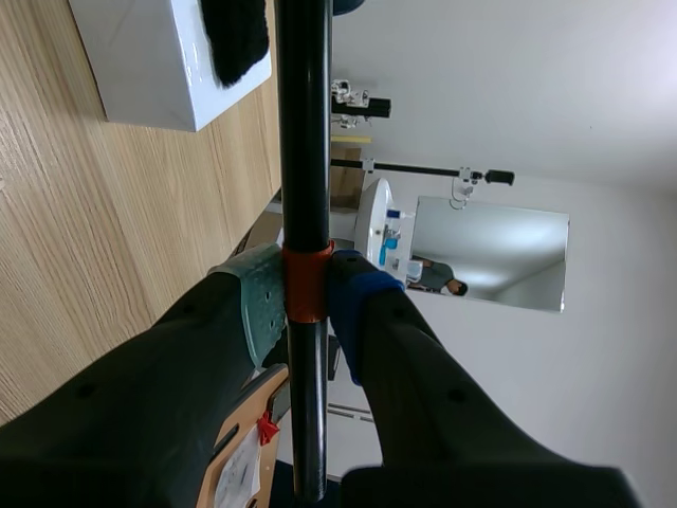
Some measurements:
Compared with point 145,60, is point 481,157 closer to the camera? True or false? false
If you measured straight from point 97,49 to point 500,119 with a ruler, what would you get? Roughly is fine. 2.1 m
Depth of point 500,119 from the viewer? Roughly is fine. 2.1 m
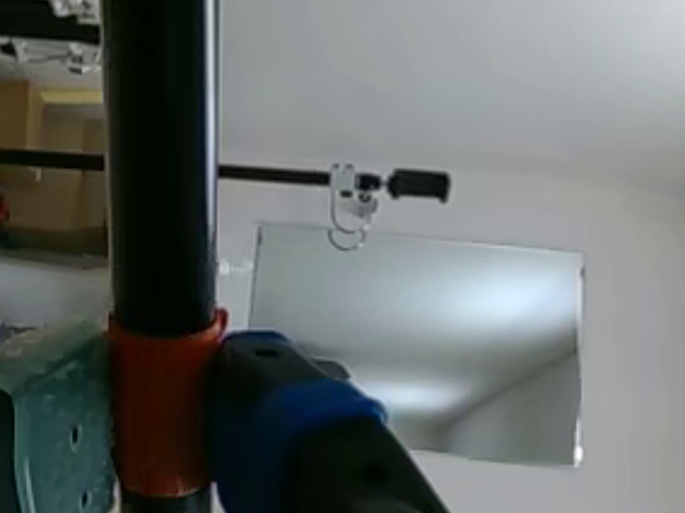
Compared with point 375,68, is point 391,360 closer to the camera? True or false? false
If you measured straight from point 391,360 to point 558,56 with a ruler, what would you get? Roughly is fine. 0.9 m
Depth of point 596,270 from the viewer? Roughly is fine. 2.8 m
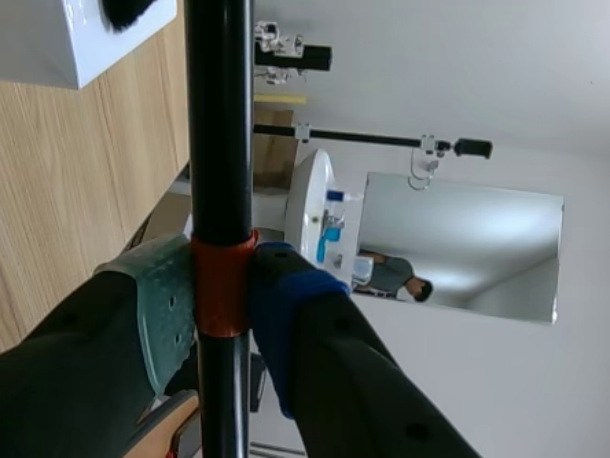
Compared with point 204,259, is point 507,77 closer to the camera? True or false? false
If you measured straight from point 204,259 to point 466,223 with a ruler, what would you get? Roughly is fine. 2.7 m
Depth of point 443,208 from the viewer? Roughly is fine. 2.7 m
